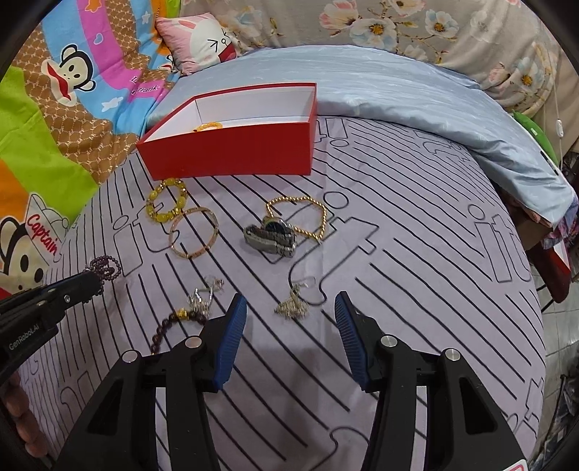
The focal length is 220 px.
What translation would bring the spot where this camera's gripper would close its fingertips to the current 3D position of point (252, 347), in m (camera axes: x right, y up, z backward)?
(-0.028, -0.037, -0.016)

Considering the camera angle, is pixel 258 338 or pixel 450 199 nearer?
pixel 258 338

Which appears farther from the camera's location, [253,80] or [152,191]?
[253,80]

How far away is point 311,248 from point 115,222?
0.255 m

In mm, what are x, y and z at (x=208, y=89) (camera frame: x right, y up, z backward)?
(-200, 375, -425)

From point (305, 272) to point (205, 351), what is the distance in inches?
4.43

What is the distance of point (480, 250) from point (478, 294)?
5.1 cm

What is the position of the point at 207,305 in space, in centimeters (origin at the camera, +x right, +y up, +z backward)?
(-6.6, -4.9, -16.5)

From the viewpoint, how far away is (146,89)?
43.4 centimetres

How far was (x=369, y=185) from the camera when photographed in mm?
230

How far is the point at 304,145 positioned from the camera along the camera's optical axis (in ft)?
0.701

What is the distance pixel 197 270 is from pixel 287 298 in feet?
0.272

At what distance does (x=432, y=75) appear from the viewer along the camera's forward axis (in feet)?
1.921

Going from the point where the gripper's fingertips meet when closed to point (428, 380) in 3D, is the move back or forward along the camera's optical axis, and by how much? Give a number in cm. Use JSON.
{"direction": "back", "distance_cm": 6.8}

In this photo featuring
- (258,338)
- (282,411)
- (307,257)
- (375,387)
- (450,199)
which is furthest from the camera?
(450,199)

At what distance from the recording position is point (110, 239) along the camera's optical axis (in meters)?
0.214

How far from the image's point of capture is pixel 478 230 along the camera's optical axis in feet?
0.597

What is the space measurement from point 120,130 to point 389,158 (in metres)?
0.567

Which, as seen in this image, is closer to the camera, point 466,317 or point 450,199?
point 466,317

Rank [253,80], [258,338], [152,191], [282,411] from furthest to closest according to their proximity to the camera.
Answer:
[253,80] → [152,191] → [258,338] → [282,411]

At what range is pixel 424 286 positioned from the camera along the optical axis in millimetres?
158

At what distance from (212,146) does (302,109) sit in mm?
201

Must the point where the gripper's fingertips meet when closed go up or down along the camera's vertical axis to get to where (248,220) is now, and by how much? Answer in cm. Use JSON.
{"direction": "up", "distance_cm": 5.9}

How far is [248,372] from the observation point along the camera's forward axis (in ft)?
0.441

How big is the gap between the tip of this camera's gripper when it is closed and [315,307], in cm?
3.6

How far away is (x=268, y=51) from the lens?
0.740 m

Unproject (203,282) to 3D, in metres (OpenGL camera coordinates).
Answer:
(-0.074, -0.032, -0.177)
